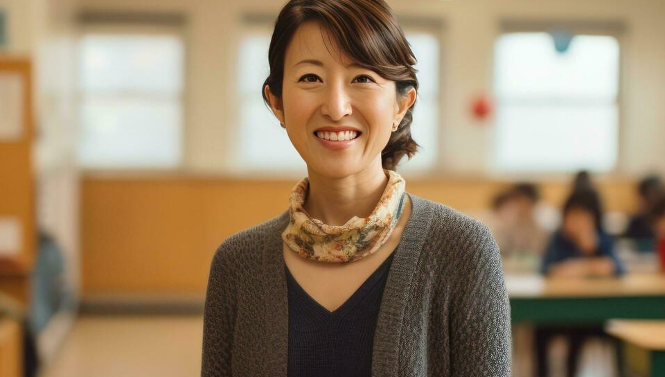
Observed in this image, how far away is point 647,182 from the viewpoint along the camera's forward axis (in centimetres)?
763

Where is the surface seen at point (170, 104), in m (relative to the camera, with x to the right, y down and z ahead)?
(-1.37, -0.70, 8.75)

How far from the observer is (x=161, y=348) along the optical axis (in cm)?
719

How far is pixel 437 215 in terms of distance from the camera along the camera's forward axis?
1.43m

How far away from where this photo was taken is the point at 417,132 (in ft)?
30.1

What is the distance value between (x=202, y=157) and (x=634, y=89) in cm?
378

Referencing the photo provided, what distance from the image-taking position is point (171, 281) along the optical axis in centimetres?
858

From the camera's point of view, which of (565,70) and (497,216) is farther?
(565,70)

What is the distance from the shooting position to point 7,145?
5433 millimetres

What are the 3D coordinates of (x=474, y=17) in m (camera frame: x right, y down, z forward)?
(1.20, -1.45, 8.87)

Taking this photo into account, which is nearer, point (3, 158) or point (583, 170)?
point (3, 158)

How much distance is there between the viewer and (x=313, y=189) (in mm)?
1448

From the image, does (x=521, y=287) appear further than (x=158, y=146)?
No

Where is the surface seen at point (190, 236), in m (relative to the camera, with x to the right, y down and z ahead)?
(-1.17, 0.40, 8.56)

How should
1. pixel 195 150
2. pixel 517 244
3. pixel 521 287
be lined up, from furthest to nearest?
pixel 195 150
pixel 517 244
pixel 521 287

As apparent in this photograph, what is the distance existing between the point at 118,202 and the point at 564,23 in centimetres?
406

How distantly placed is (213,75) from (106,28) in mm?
972

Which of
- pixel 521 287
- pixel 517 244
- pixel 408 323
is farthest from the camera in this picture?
pixel 517 244

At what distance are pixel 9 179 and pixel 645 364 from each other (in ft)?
11.0

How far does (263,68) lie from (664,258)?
4.11 meters

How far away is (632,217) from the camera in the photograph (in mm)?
7671

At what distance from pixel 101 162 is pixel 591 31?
4.34 meters

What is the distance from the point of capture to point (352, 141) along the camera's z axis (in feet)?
4.45
